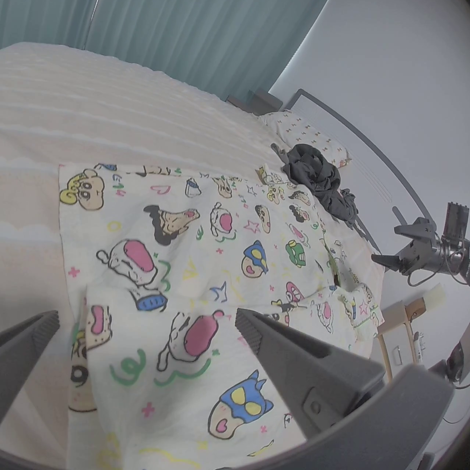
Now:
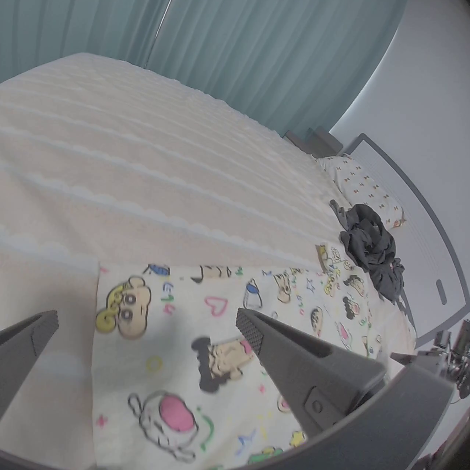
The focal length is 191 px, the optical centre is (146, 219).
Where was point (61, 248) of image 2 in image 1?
[26, 160]
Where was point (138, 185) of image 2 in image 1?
[85, 124]
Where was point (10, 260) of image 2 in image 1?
out of view
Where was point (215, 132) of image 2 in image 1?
[152, 93]
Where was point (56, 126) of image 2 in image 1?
[9, 94]
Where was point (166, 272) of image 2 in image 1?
[114, 167]
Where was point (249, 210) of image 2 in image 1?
[185, 141]
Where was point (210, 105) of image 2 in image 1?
[148, 75]
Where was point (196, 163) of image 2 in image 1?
[134, 111]
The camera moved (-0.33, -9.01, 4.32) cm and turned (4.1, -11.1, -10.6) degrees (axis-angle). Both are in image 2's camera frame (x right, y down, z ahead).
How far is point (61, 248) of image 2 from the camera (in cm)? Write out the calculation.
In image 1: (26, 160)
Lens distortion: too large to triangulate
Depth ~ 15.3 cm
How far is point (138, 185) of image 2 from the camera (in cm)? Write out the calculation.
In image 1: (85, 124)
Lens distortion: too large to triangulate
Depth ~ 23.6 cm
